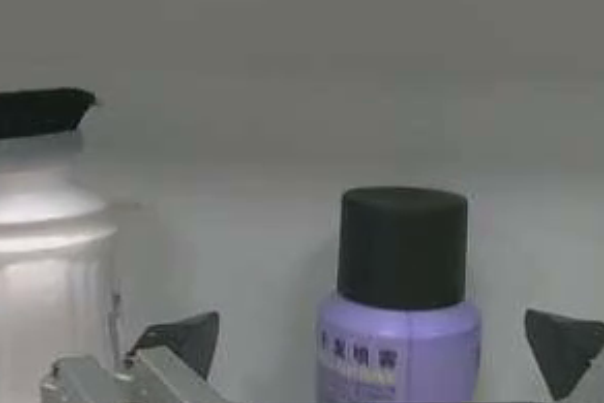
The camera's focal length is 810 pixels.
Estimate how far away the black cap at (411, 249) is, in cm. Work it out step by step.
Real size ≈ 3.3 cm
Edge pixels: (340, 249), (466, 249)
Size in the image = 466 − 340 = 126 px
Distance from the camera = focal length × real size / size in the image = 810 × 3.3 / 126 = 21.2 cm
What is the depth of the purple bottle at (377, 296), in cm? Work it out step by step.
Real size ≈ 3.5 cm
Edge pixels: (331, 296), (464, 296)
Size in the image = 464 − 331 = 133 px
Distance from the camera = focal length × real size / size in the image = 810 × 3.5 / 133 = 21.3 cm
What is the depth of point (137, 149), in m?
0.249
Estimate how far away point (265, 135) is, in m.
0.249
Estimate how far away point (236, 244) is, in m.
0.252
